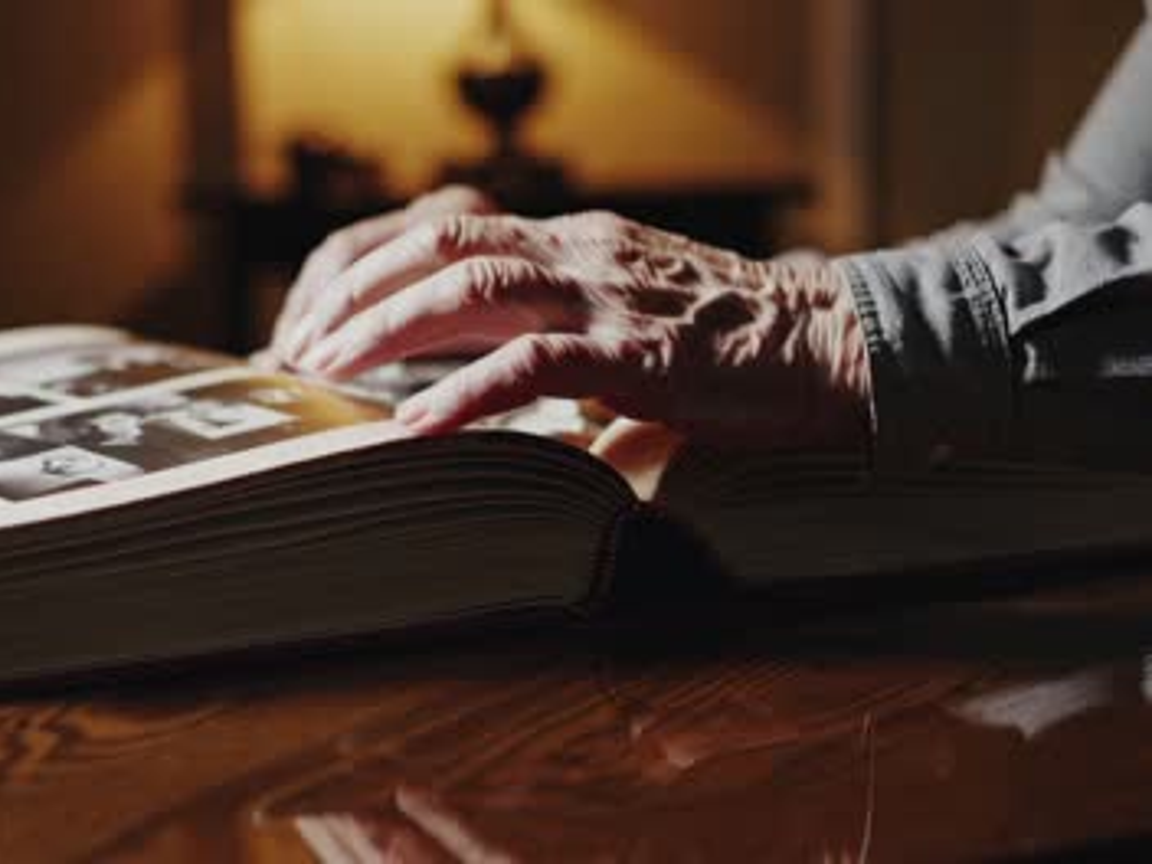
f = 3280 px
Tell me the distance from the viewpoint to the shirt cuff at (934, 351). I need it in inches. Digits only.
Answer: 45.2
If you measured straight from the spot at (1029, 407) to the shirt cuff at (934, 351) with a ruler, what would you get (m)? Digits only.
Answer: 0.040
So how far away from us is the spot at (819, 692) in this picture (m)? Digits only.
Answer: 1.075
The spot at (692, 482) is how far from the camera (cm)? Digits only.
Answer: 115.8
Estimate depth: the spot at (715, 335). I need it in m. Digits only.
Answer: 1.163
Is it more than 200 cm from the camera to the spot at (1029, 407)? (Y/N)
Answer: N
